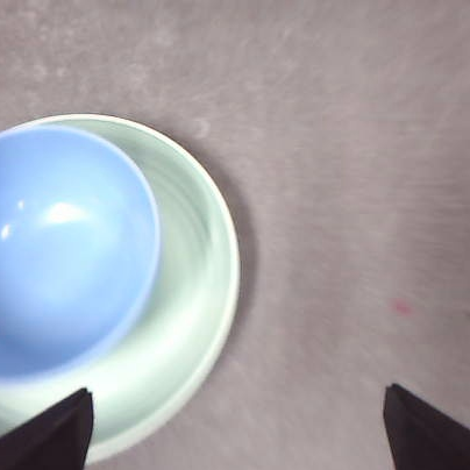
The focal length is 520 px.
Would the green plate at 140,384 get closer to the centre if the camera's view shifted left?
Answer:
yes
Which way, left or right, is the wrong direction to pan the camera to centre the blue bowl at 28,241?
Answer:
right
